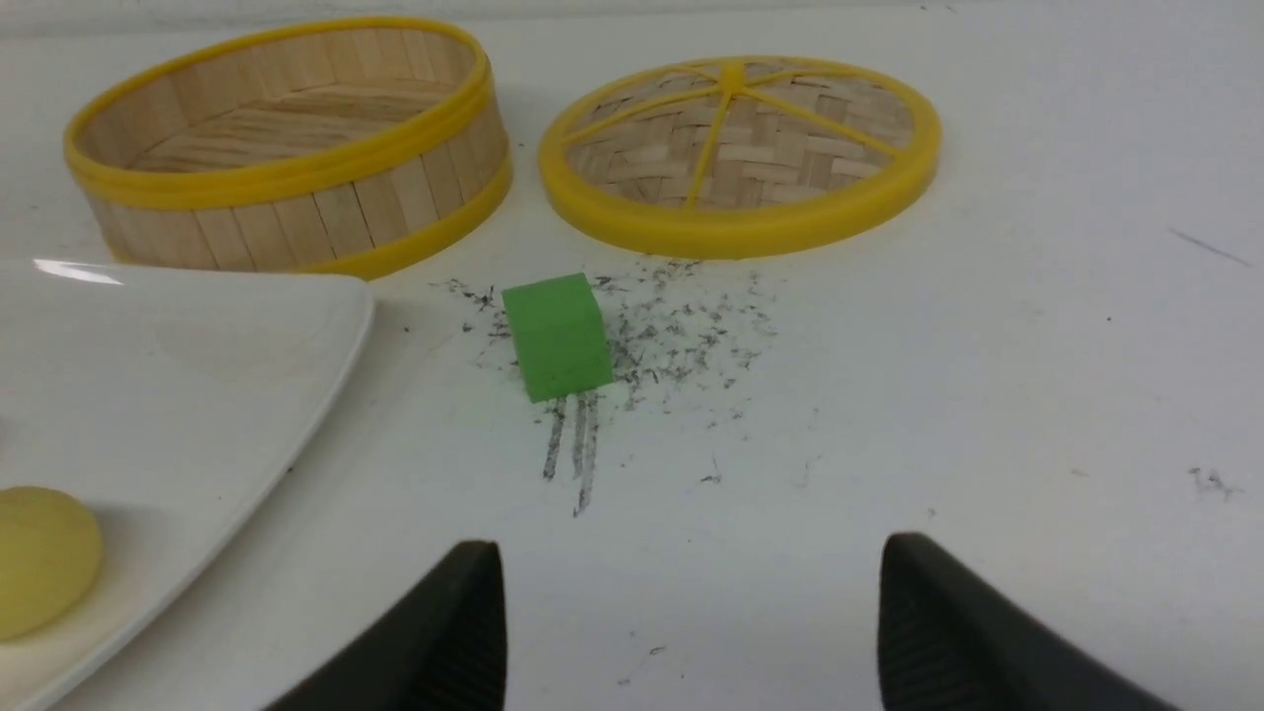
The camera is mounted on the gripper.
Turn the photo upside down with a half-turn. Is the green cube at (x=550, y=307) then to the left or right of the yellow bun at (x=50, y=534)?
Answer:
left
If you reflected this image in a mirror held along its side edge, would the reflection show the yellow bun at (x=50, y=534) to the left or right of the green cube at (x=550, y=307)?
Answer:
right
The basket at (x=261, y=179) would end up on which side, left or right, if the picture were turned through 360°?
Answer:
left
